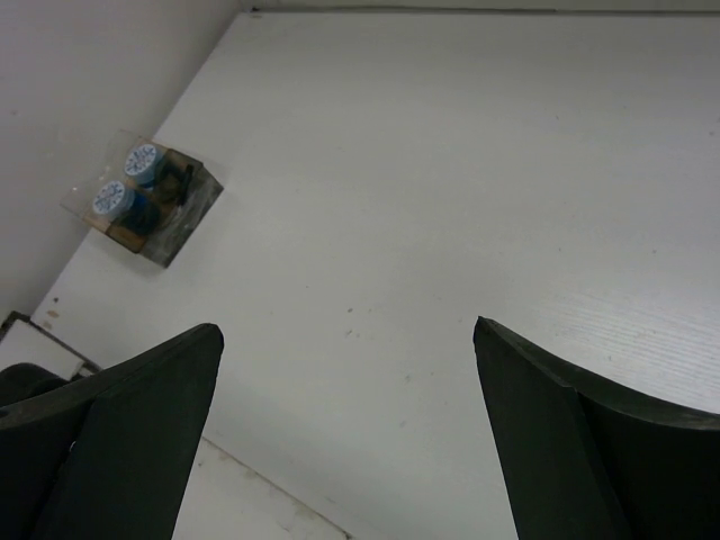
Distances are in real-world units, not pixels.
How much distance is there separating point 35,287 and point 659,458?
36.07 inches

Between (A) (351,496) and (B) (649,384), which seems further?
(A) (351,496)

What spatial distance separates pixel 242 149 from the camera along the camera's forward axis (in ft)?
2.341

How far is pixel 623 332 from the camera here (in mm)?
419

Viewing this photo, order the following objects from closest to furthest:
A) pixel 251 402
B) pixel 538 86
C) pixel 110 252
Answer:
pixel 251 402 < pixel 538 86 < pixel 110 252

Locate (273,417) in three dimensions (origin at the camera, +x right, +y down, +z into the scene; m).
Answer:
(-0.100, 0.164, 0.503)

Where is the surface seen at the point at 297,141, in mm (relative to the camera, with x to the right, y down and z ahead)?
(-98, -202, 678)

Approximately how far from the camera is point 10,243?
70.4 centimetres

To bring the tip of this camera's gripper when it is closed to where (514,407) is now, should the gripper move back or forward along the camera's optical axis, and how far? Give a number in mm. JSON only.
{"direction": "back", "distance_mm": 39}

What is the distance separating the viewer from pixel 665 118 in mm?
493

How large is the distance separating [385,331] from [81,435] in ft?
1.423

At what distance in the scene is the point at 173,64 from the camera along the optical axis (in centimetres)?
84.4

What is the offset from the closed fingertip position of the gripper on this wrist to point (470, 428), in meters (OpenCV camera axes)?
(0.111, 0.131, 0.281)

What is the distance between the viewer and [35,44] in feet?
2.173

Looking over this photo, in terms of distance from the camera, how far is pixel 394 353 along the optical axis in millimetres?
487

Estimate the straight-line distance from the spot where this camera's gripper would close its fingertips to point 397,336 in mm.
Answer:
351

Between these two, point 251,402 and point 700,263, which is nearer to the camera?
point 700,263

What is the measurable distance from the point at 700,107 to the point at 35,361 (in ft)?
3.097

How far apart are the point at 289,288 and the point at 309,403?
150mm

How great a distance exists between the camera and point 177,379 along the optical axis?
0.114 metres

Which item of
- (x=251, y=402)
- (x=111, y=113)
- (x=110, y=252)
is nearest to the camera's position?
(x=251, y=402)

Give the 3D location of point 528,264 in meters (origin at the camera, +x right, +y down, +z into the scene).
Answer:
(0.179, -0.009, 0.477)

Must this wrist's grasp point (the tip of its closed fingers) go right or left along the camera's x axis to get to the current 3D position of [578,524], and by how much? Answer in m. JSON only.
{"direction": "right", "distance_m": 0.044}

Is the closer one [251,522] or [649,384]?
[649,384]

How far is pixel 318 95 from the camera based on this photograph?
705mm

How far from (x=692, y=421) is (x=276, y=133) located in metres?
0.707

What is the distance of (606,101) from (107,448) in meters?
0.608
